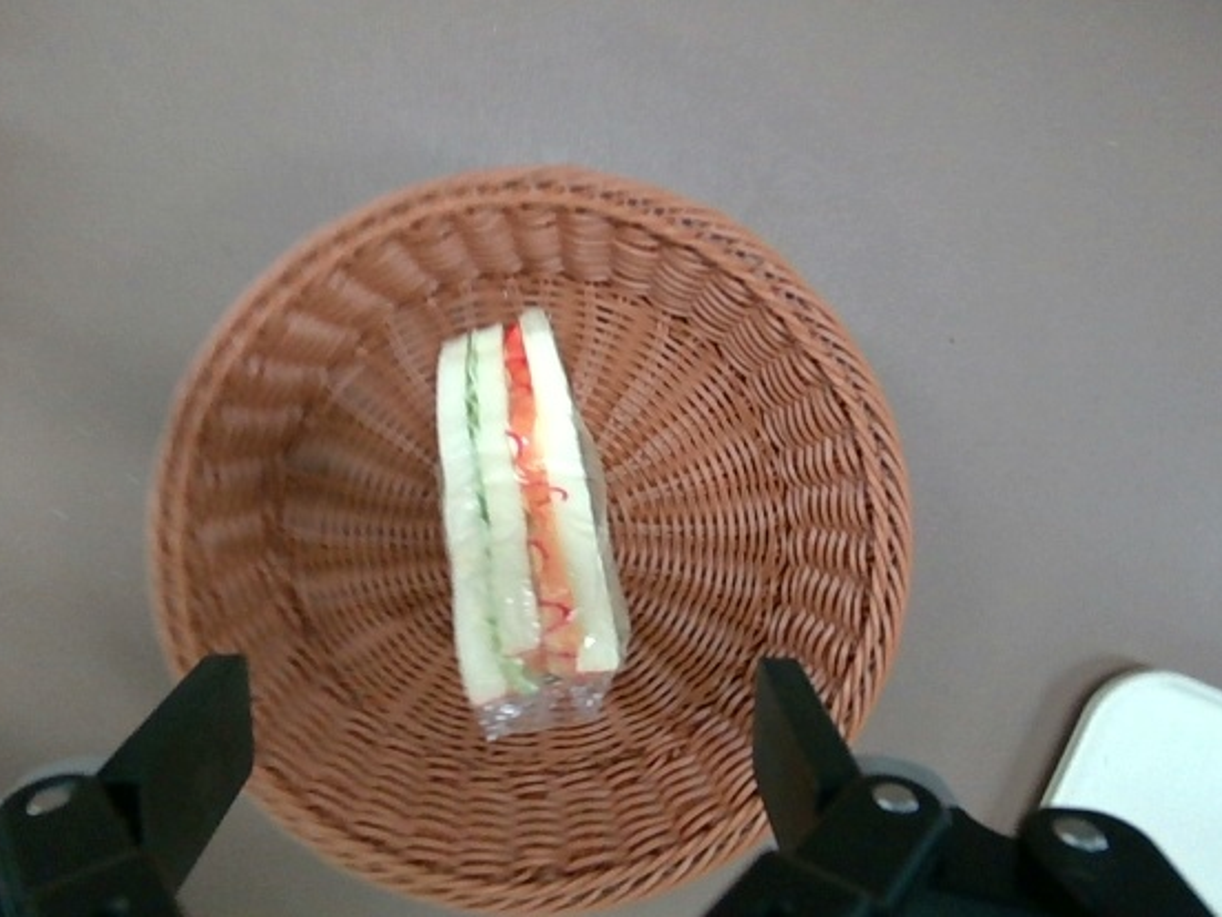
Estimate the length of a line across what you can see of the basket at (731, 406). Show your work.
Real size ≈ 28.8 cm
Opposite edges: (337, 223), (734, 858)
Size in the image = √((734 − 337)² + (858 − 223)²) = 749 px
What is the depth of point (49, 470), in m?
0.37
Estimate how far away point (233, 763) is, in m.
0.14
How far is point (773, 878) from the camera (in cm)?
8.4
